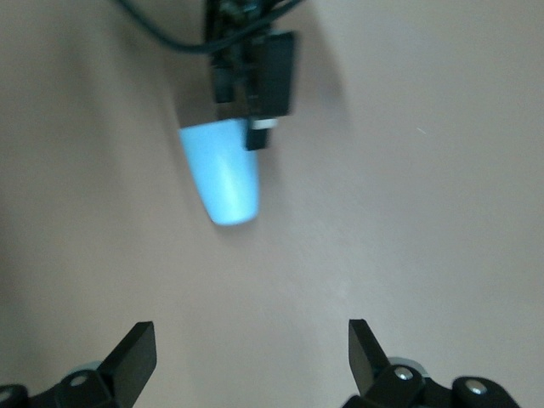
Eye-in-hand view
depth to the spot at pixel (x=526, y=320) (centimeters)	42.7
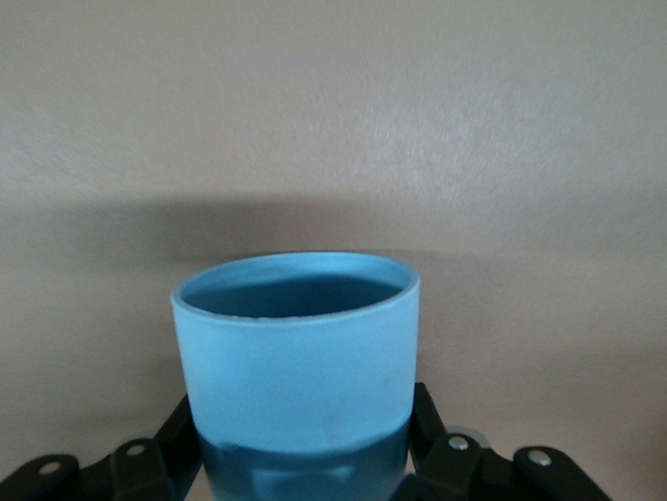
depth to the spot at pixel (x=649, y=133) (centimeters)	16.9
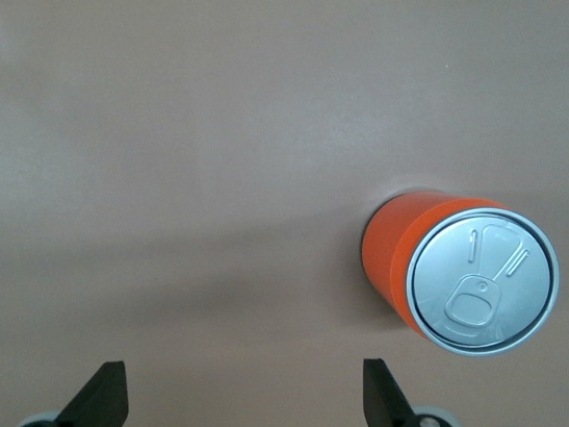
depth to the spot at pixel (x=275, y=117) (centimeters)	61.9
